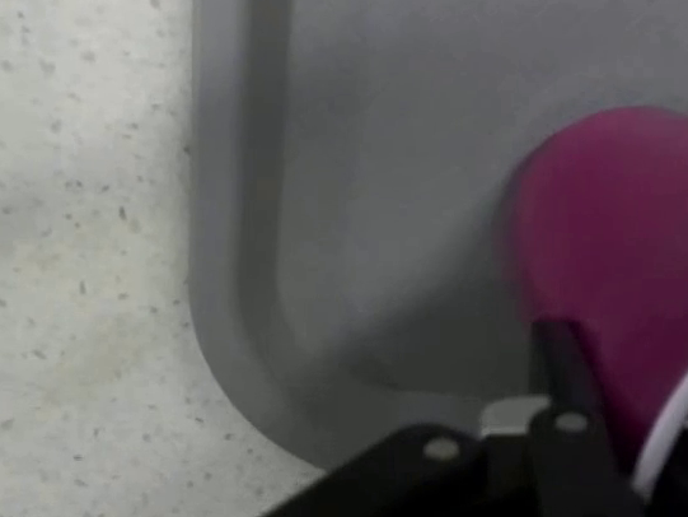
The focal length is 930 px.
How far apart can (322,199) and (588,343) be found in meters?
0.101

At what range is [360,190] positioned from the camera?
0.230m

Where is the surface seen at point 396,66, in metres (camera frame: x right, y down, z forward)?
(0.012, -0.045, 0.219)

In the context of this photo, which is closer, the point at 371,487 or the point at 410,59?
the point at 371,487

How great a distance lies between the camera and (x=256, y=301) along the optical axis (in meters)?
0.233

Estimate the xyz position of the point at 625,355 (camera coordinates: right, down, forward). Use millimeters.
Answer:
(41, 14, 132)

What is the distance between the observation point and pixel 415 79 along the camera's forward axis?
22.0 centimetres

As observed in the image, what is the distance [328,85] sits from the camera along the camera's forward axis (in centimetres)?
22.0

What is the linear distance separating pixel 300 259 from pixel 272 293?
0.037 ft

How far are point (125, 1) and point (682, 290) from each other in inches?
5.69

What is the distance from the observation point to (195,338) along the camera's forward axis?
246mm

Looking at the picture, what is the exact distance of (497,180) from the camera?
0.753 feet

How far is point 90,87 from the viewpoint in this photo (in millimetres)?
222

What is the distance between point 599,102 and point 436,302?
0.065 m

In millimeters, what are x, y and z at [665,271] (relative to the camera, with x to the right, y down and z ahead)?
(48, 2, 134)

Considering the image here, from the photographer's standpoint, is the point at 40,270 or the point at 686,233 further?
the point at 40,270

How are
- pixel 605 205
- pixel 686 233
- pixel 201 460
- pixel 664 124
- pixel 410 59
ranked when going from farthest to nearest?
pixel 201 460 > pixel 410 59 > pixel 664 124 > pixel 605 205 > pixel 686 233

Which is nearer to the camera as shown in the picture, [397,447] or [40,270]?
[397,447]

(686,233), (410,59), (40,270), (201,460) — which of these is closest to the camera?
(686,233)

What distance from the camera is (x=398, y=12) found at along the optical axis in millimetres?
214

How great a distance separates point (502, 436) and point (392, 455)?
1.8 centimetres

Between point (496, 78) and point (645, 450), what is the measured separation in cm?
12.4

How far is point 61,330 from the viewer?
0.803ft
